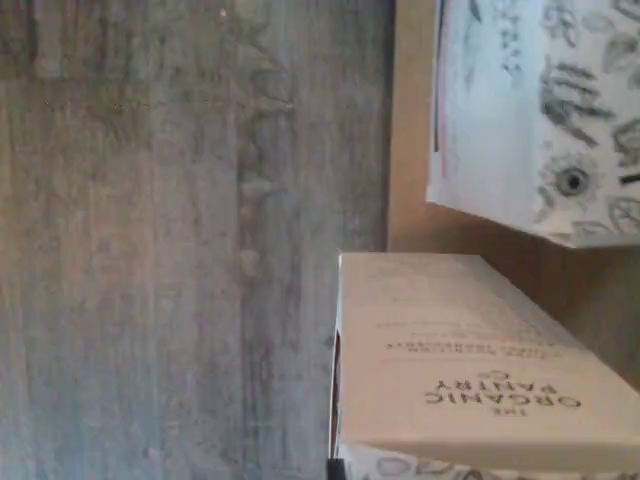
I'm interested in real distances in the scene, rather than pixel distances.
Please determine how far apart the spot at pixel column 217, row 69 and the spot at pixel column 56, row 330 are. Roughly is fine. Tell me briefly.
Around 202 mm, point to point.
Please determine how far apart the spot at pixel column 208, row 143 and the spot at pixel column 377, row 224 are. Roughly is fine. Tell me briefly.
Around 121 mm, point to point.
Please determine how far apart the spot at pixel column 395, row 129 and the spot at pixel column 40, row 211 are. Roughly is fine. Tell me briefly.
Around 237 mm, point to point.
What distance is the spot at pixel column 209, row 277 from the camera at? Roughly is fine. Tell me briefly.
It's roughly 399 mm from the lens.
Could you estimate how far the spot at pixel column 40, row 211 is from the camera? Roughly is fine. Tell me briefly.
393 mm.
depth of the spot at pixel column 377, row 224
Roughly is fine. Tell me briefly.
The depth is 394 mm.
What's the distance from my viewpoint to the spot at pixel column 208, row 143? Roughly is fine. Tell me briefly.
Roughly 387 mm.
Guess how far the spot at pixel column 217, row 69 is from the lens. Roughly is fine. Tell me briefly.
Its depth is about 380 mm.
